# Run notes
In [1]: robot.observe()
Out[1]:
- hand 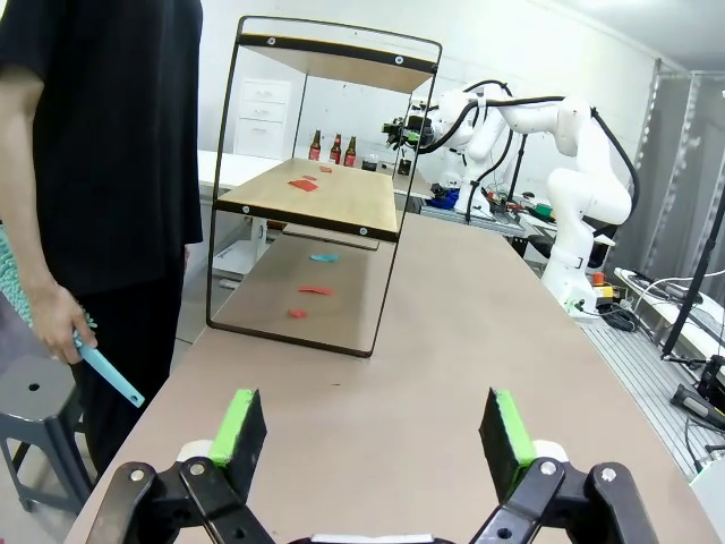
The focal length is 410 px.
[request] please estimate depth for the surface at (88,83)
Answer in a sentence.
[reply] Measured from the camera, the surface at (88,83) is 15.9 in away.
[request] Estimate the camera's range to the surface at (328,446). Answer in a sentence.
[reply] The picture puts the surface at (328,446) at a depth of 13.7 in.
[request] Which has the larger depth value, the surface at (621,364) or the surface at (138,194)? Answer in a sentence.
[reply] Of the pair the surface at (621,364) and the surface at (138,194), the one farther out is the surface at (621,364).
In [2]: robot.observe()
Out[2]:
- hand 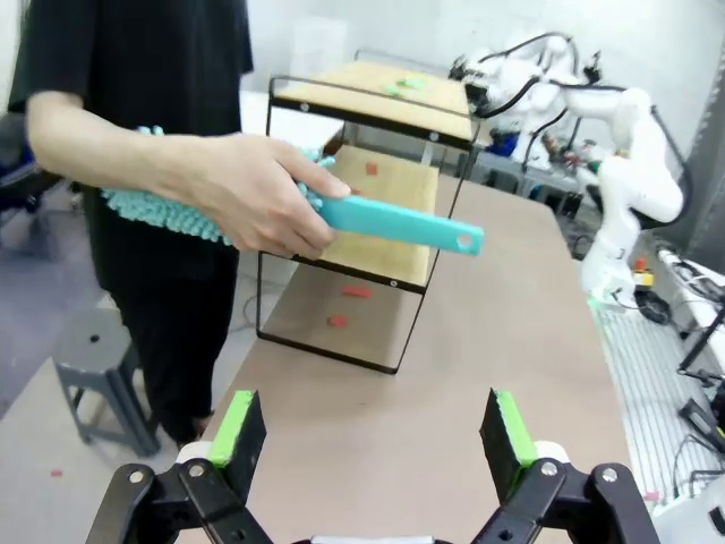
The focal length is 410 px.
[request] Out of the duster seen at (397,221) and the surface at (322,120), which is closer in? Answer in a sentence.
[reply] In the comparison between the duster seen at (397,221) and the surface at (322,120), the closer to the camera is the duster seen at (397,221).
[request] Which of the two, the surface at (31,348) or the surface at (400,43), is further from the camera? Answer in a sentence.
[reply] Looking at the surface at (31,348) and the surface at (400,43), the one further back is the surface at (400,43).
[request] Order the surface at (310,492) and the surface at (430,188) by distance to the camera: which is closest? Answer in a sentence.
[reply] Of the surface at (430,188) and the surface at (310,492), the one nearer the lens is the surface at (310,492).
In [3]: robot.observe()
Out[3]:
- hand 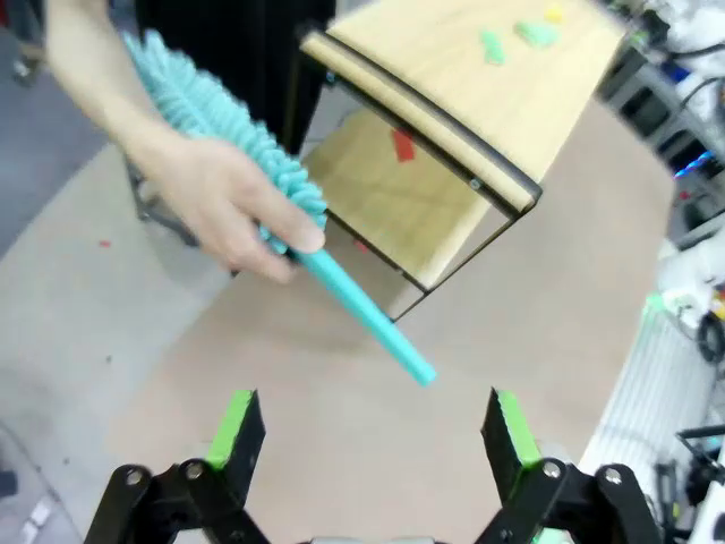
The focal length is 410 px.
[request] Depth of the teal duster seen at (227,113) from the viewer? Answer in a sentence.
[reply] In camera coordinates, the teal duster seen at (227,113) has a depth of 11.5 in.
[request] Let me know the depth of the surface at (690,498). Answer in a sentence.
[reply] From where the picture was taken, the surface at (690,498) is about 28.7 in away.
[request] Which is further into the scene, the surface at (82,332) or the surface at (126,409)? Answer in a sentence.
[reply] Measured from the camera, the farther of the surface at (82,332) and the surface at (126,409) is the surface at (82,332).
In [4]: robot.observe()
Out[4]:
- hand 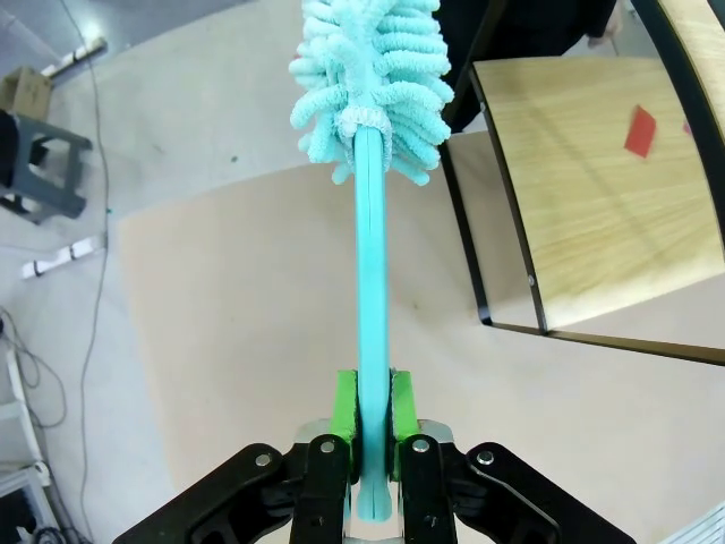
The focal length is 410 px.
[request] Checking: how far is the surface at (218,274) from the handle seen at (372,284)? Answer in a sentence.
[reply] The actual distance between the surface at (218,274) and the handle seen at (372,284) is close to 13.1 in.
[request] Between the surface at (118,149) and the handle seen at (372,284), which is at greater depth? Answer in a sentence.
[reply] Seen from the camera, of the surface at (118,149) and the handle seen at (372,284) the further one is the surface at (118,149).
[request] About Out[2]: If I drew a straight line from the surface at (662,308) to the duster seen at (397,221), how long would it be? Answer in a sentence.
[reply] Going straight from the surface at (662,308) to the duster seen at (397,221) covers 48.9 in.
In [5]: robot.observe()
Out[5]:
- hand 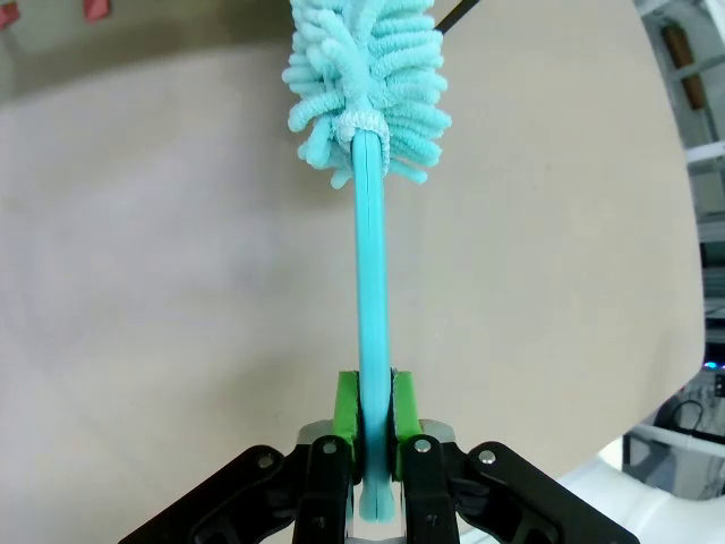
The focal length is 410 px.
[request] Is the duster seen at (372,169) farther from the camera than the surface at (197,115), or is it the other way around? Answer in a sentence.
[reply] Looking at the duster seen at (372,169) and the surface at (197,115), the one further back is the surface at (197,115).
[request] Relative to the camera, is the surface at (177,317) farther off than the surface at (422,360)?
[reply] No
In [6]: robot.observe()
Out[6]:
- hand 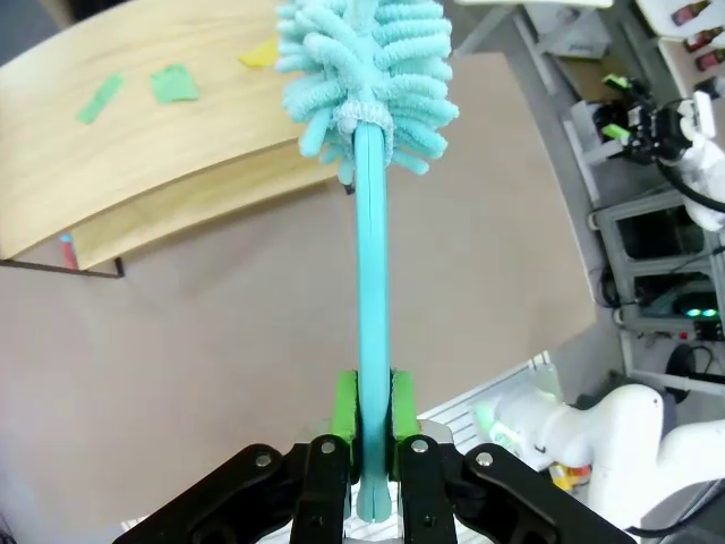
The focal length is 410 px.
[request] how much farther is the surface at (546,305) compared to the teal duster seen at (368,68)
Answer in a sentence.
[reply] Taking the teal duster seen at (368,68) as the reference, the surface at (546,305) is farther away by 24.9 in.
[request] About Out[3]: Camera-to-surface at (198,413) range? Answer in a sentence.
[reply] Measured from the camera, the surface at (198,413) is 18.9 in away.
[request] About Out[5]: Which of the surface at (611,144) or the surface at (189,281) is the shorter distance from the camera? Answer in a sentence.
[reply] In the depth comparison of the surface at (611,144) and the surface at (189,281), the closer one is the surface at (189,281).
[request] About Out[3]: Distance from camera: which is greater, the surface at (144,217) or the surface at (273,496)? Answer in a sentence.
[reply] Of the surface at (144,217) and the surface at (273,496), the one farther from the camera is the surface at (144,217).
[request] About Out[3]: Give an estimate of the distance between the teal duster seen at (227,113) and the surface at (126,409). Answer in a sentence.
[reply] The distance separating the teal duster seen at (227,113) and the surface at (126,409) is roughly 15.7 in.
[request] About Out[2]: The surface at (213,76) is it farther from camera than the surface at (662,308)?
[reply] No
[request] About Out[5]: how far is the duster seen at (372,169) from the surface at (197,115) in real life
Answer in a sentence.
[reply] The surface at (197,115) and the duster seen at (372,169) sit about 6.8 in from each other.
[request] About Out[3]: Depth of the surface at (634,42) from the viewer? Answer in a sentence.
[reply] The surface at (634,42) has a depth from the camera of 53.5 in.
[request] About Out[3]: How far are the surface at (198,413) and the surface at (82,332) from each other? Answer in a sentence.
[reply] Measured point to point, the surface at (198,413) and the surface at (82,332) are 45.4 in apart.
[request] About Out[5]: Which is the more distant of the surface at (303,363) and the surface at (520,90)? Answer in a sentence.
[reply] For the surface at (303,363) versus the surface at (520,90), the deeper object is the surface at (520,90).
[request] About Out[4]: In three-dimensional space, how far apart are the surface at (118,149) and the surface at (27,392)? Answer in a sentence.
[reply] The distance separating the surface at (118,149) and the surface at (27,392) is roughly 43.3 in.
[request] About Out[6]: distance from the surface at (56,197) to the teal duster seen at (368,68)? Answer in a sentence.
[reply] Between the surface at (56,197) and the teal duster seen at (368,68), the distance is 11.6 in.
